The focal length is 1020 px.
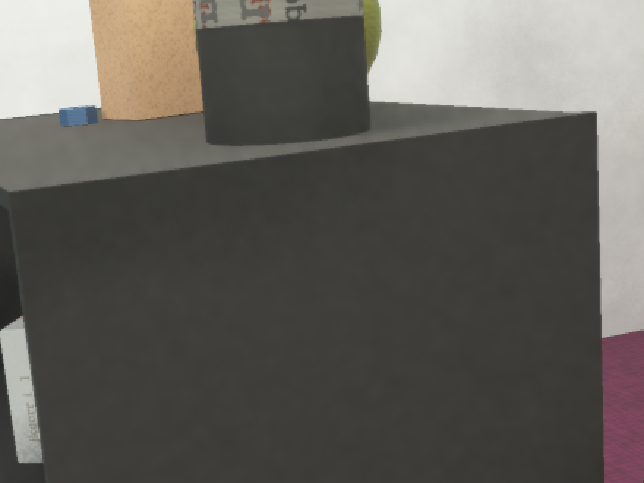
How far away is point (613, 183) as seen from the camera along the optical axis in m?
1.061

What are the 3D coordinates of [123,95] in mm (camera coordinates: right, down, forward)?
(-98, -72, 498)

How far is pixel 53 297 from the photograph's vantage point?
0.283m

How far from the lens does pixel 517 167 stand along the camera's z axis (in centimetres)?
34.7

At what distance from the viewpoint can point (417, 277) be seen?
1.101 feet

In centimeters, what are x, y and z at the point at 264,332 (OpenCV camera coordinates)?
(-1.8, 2.8, 31.4)

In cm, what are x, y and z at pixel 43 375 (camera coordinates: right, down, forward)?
(-7.9, 3.8, 28.5)

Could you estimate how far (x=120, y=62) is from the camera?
494 millimetres

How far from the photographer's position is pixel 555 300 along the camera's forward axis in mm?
363

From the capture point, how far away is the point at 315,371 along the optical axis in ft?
1.062

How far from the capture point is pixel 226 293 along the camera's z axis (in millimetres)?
306

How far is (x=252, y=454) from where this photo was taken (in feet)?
1.044
